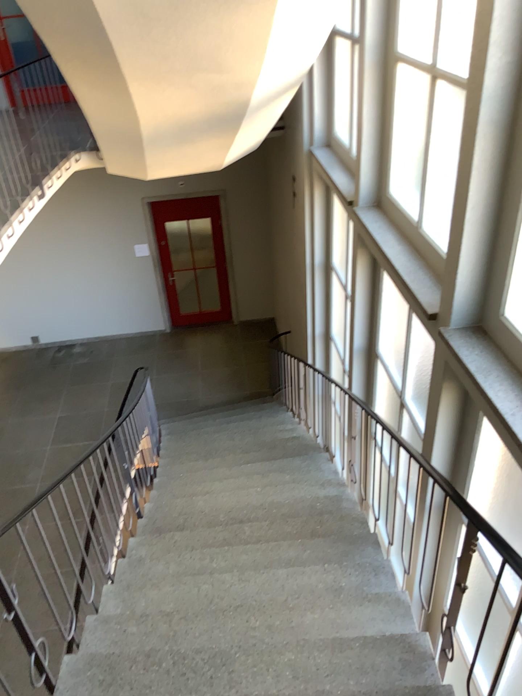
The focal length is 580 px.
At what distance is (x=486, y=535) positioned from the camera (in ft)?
6.41

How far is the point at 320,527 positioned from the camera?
373cm

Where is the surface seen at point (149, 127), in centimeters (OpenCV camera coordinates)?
(-79, -153, 414)

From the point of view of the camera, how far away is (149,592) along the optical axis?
3113 millimetres

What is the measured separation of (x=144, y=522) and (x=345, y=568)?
5.25 ft

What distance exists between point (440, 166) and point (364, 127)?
1058 mm

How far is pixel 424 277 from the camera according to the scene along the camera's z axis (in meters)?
3.12

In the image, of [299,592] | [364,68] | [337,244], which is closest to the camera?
[299,592]

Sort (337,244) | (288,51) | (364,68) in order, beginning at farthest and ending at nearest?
(337,244)
(364,68)
(288,51)

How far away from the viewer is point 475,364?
2412mm

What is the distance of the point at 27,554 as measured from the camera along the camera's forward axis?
2.38 m

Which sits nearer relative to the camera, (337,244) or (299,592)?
(299,592)

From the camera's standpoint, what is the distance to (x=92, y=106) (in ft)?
12.8

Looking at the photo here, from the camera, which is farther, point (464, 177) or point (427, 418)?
point (427, 418)

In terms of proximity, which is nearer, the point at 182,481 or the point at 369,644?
the point at 369,644

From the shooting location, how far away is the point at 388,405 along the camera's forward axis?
4324mm

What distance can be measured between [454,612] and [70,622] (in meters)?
1.67

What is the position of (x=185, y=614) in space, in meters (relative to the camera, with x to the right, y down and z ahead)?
(-0.37, 1.37, 2.87)

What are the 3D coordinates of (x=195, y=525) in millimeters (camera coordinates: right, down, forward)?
(-440, 1266, 3955)

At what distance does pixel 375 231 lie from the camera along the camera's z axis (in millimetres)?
3852

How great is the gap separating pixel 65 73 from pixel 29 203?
4.83 feet

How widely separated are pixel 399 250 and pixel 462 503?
5.98 feet

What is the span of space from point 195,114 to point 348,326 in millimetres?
2059
